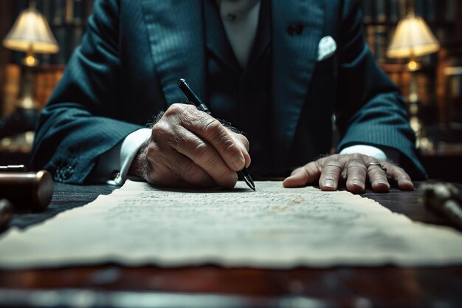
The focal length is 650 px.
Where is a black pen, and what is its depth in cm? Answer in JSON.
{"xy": [206, 109], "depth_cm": 66.7}
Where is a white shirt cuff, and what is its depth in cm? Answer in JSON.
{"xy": [121, 158], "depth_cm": 72.4}
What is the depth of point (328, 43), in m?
0.894
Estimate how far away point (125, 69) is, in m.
0.885
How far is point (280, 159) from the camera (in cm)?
87.6
